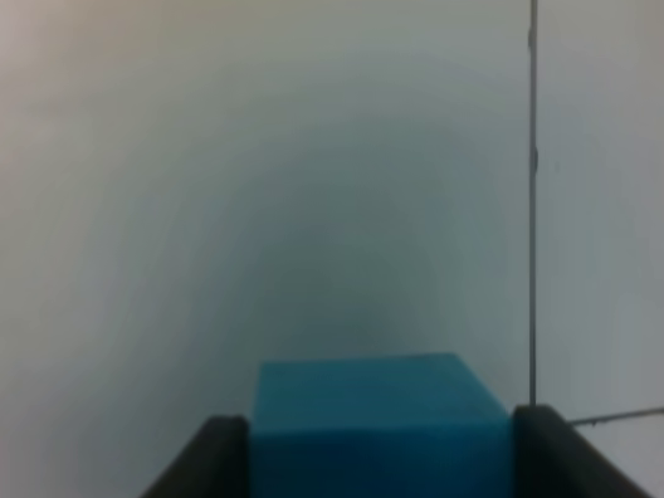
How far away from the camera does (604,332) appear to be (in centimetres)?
27.1

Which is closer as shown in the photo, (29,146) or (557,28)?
(29,146)

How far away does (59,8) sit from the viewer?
0.204m

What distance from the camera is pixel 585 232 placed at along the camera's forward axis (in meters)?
0.261

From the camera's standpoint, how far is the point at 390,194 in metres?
0.239

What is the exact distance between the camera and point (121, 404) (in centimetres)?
22.7

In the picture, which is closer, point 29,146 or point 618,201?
point 29,146

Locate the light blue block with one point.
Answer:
(377, 447)

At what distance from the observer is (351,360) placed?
226 millimetres

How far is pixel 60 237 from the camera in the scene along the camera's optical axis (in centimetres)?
21.4

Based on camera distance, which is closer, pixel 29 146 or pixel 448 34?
pixel 29 146

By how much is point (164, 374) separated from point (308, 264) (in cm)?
5.4

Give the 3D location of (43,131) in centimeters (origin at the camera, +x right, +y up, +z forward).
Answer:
(-7.7, 3.1, 20.8)

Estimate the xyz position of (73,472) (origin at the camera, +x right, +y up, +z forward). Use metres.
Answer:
(-0.033, -0.028, 0.099)

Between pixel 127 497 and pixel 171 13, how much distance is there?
0.142m

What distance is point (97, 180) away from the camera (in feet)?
0.702

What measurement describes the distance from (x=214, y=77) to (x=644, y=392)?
191 millimetres

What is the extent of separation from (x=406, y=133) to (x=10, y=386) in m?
0.136
